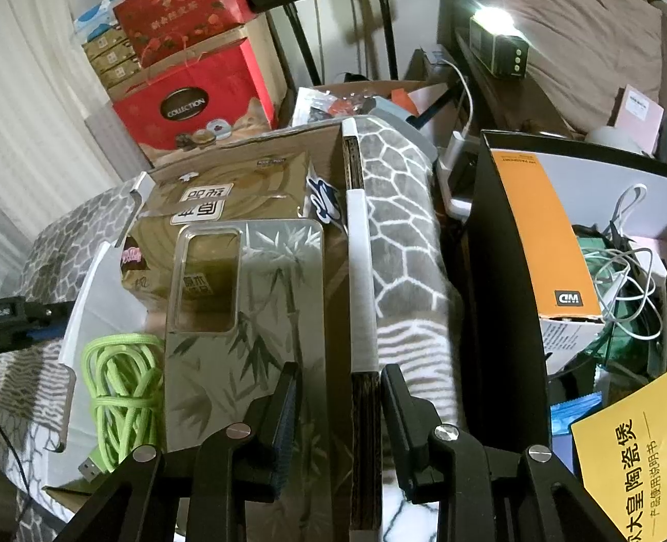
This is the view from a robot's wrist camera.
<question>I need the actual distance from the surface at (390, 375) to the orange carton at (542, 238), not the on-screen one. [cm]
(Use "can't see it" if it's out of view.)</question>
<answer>11.0 centimetres</answer>
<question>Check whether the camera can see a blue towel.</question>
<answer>no</answer>
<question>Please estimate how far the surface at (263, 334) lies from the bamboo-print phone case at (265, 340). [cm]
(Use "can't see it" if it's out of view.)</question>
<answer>0.3 centimetres</answer>
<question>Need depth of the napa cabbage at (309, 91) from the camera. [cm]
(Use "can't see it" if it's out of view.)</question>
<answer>can't see it</answer>
